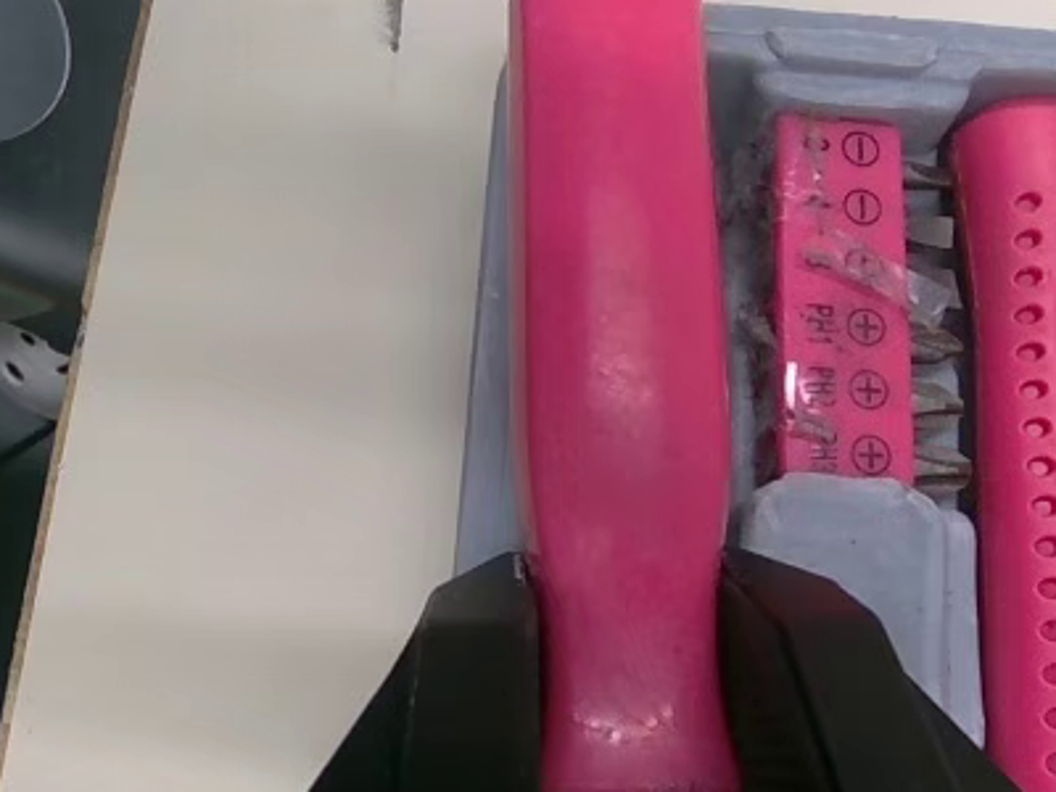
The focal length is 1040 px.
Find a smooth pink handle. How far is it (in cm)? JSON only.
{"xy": [621, 373], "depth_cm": 9.1}
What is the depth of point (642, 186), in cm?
9.5
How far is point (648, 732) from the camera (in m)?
0.084
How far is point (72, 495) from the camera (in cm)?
13.3
